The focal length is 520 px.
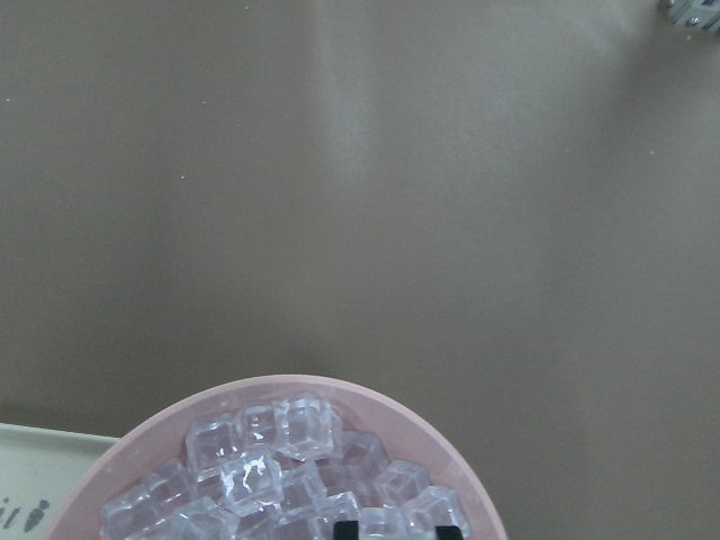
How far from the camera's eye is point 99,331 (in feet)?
1.039

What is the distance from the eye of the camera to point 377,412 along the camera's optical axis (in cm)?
24.5

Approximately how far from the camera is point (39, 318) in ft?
1.027

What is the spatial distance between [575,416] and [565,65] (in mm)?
280

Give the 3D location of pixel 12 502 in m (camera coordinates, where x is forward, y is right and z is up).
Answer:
(0.282, -0.189, -0.125)

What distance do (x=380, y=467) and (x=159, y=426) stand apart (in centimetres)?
11.2

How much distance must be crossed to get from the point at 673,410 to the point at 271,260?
0.969 feet

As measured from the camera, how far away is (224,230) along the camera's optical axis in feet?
1.137

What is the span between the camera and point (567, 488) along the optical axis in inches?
13.24

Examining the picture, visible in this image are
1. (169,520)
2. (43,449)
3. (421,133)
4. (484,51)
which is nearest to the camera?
(169,520)

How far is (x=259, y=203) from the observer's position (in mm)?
356

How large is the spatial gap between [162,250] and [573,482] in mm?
304

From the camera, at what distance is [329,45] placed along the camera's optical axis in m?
0.399

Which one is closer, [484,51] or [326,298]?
[326,298]

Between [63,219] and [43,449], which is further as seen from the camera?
[63,219]

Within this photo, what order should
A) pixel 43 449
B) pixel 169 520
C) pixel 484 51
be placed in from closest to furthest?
1. pixel 169 520
2. pixel 43 449
3. pixel 484 51

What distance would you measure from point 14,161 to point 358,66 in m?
0.245

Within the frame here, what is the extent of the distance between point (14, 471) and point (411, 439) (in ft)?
0.723

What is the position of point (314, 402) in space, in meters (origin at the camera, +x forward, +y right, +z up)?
(0.251, -0.022, -0.062)

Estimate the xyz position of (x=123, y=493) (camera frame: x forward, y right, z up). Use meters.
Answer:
(0.231, -0.105, -0.097)

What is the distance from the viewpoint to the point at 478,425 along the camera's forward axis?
1.110ft

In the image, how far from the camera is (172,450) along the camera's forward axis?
0.789 ft
